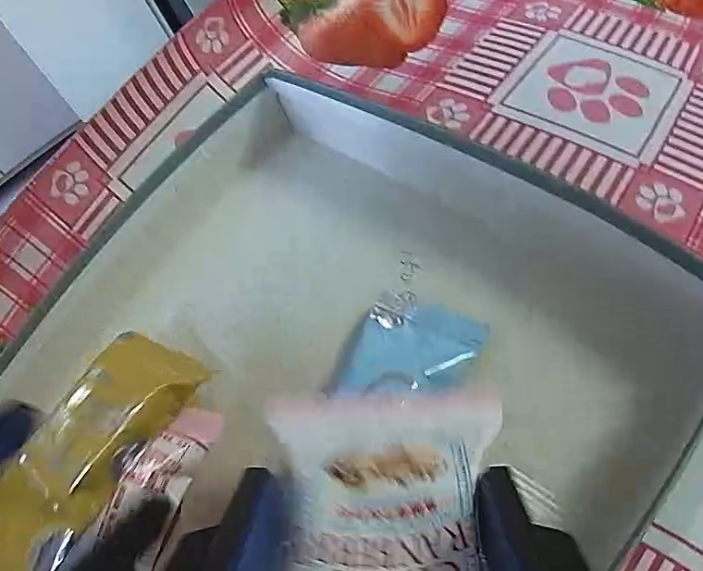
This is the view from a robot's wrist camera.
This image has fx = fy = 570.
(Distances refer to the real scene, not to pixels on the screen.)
distance from pixel (300,229) to pixel (249,445)	8.6 centimeters.
distance from camera to pixel (126,249)	21.9 centimeters.
direct distance pixel (126,249)–pixel (646,255)	19.0 centimeters.
more distant of pixel (300,229) / pixel (646,255)	Pixel (300,229).
camera-nearest of pixel (249,445) and pixel (184,105)	Pixel (249,445).
depth at pixel (460,92)	24.3 centimeters.
pixel (497,190) z distance from camera	18.4 centimeters.
